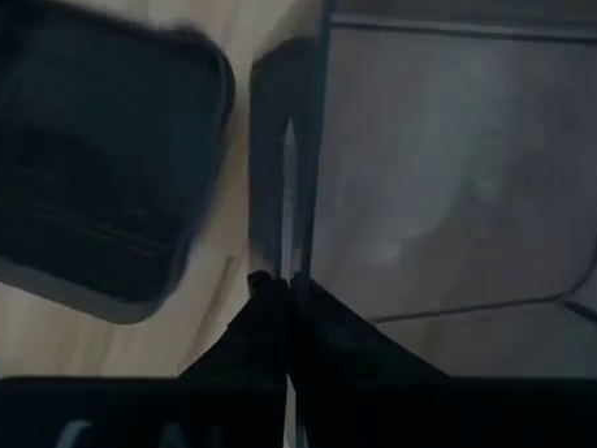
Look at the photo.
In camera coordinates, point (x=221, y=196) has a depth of 0.280 metres.
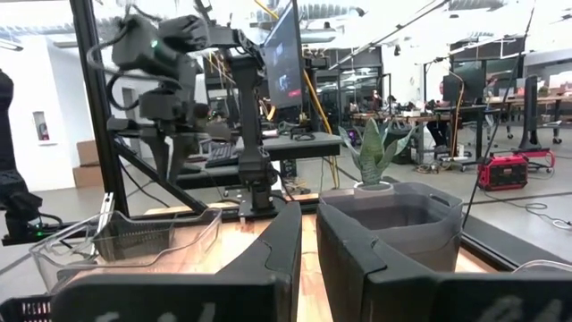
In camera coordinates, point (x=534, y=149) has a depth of 3.553 metres.
